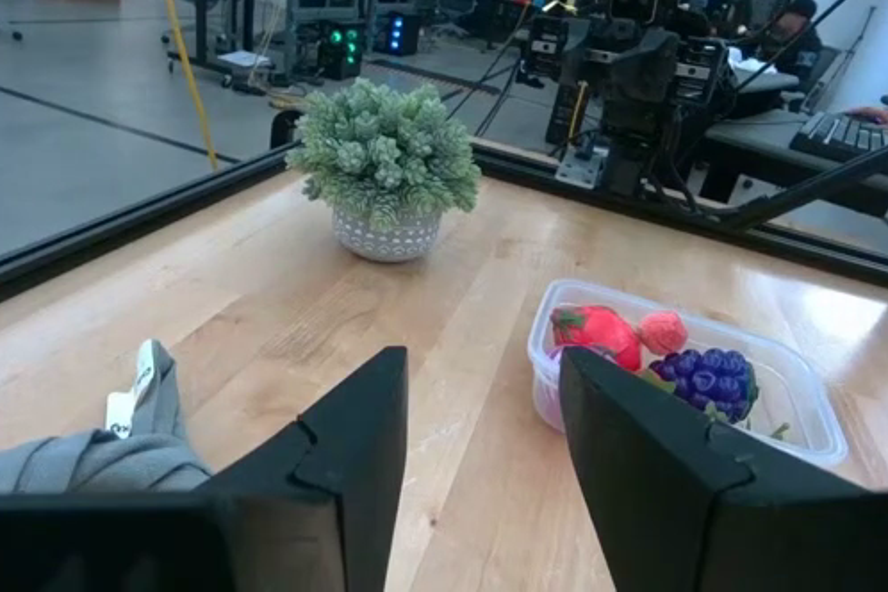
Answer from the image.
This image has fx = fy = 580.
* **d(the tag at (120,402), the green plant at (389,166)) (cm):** 23
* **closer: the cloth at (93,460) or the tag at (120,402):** cloth
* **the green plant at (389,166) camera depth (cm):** 42
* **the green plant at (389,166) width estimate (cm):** 13
